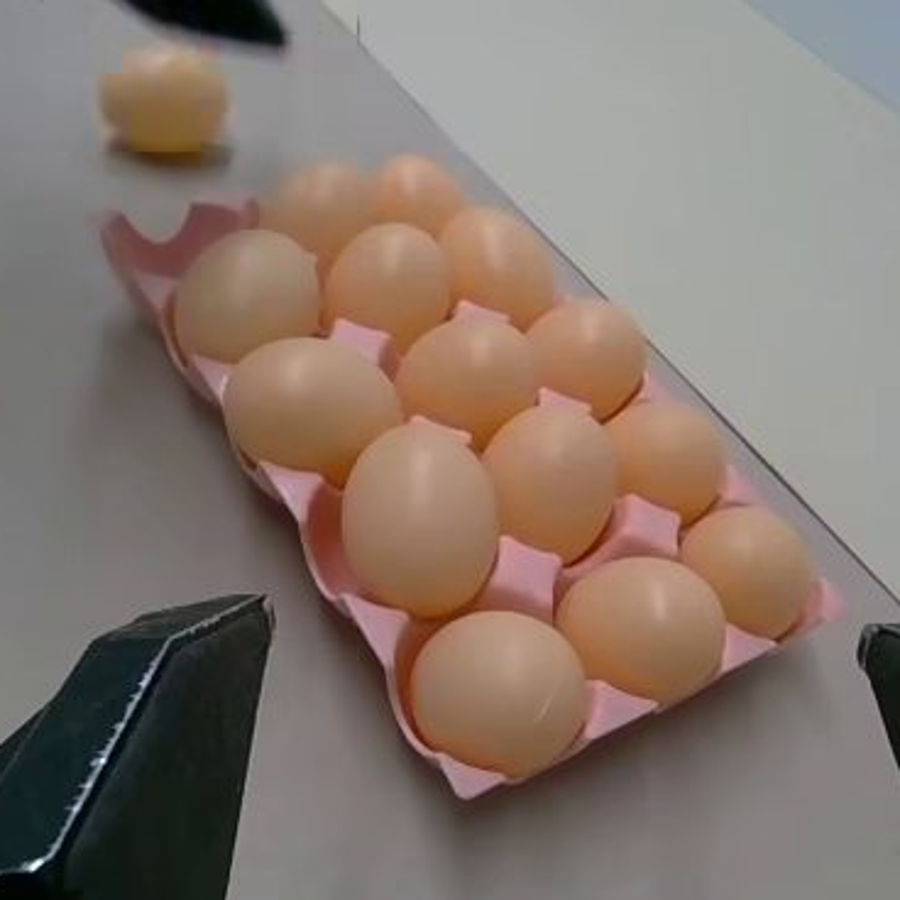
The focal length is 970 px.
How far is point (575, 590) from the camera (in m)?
0.253
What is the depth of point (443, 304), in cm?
31.3
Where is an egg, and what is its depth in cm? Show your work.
Pixel: (500, 693)
Endpoints: (419, 653), (581, 728)
Size in pixels = √((581 - 419)² + (728 - 653)²) = 179 px
True size ≈ 4.2 cm
Depth = focal length × true size / size in pixels = 970 × 4.2 / 179 = 22.8 cm
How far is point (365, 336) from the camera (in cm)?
29.6
